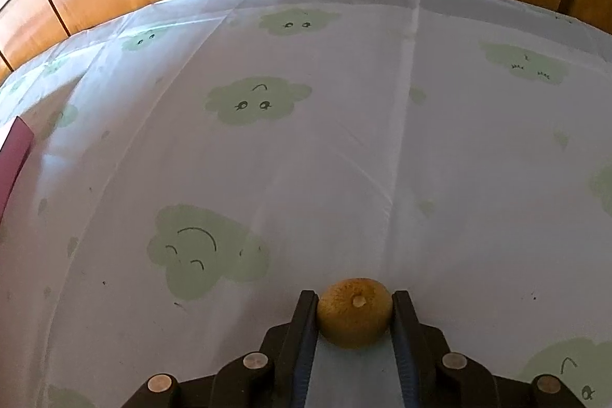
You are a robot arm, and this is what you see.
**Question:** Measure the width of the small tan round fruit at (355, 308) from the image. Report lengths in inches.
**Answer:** 1 inch.

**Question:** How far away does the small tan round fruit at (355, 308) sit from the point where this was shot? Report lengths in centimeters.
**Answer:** 10 centimeters.

